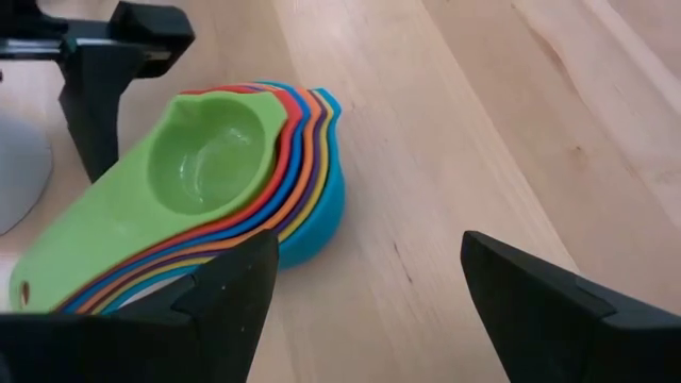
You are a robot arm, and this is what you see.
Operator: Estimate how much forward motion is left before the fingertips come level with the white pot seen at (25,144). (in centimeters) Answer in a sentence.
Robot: Along the gripper's pointing direction, the white pot seen at (25,144) lies ahead of the fingertips by 12.1 centimeters.
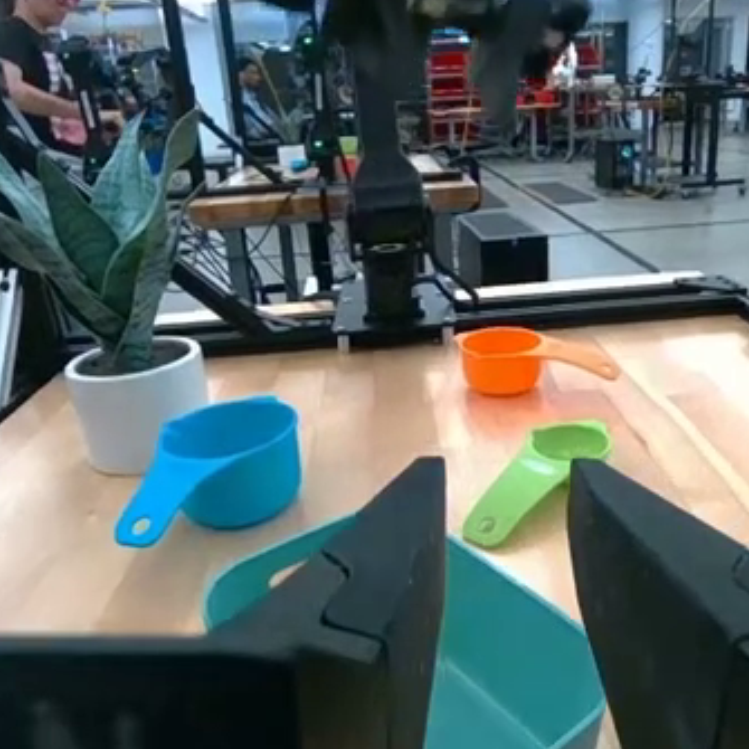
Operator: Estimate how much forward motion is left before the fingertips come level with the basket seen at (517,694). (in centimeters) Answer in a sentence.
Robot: Along the gripper's pointing direction, the basket seen at (517,694) lies ahead of the fingertips by 13.1 centimeters.
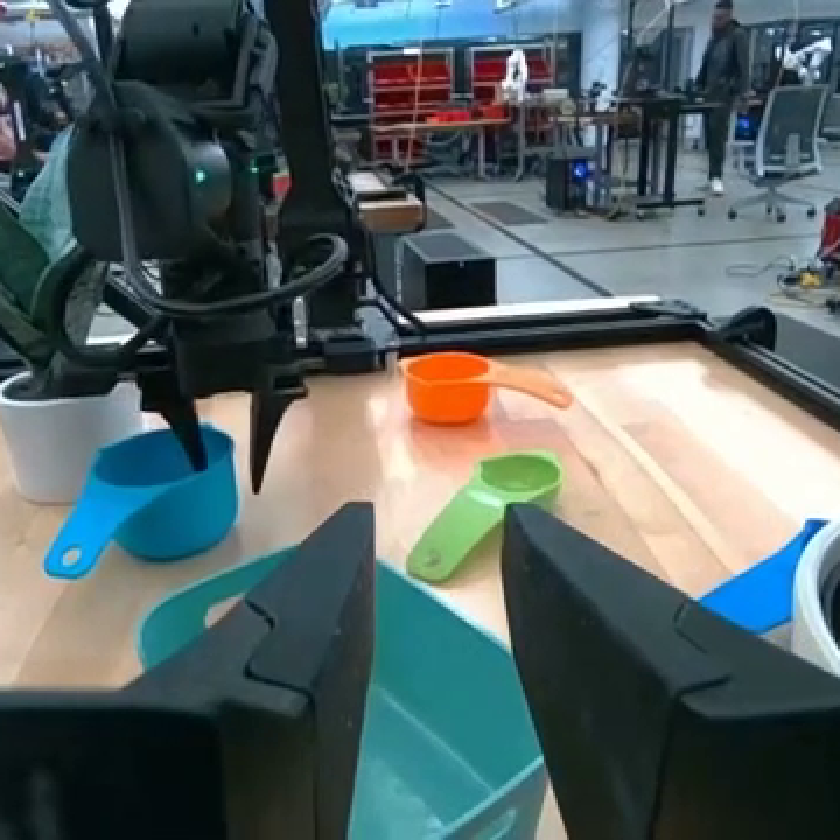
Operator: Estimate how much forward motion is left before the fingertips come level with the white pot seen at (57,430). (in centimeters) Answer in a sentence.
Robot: Along the gripper's pointing direction, the white pot seen at (57,430) lies ahead of the fingertips by 36.7 centimeters.
